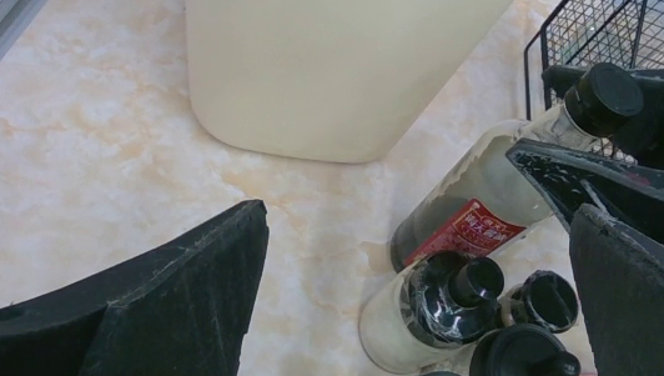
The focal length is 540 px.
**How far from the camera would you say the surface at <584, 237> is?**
12.8 centimetres

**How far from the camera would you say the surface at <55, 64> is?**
45.3 centimetres

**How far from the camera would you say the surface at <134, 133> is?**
44.3 centimetres

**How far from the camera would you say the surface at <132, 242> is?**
40.8 centimetres

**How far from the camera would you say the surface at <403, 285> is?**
33.7 centimetres

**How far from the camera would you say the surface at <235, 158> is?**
45.3 centimetres

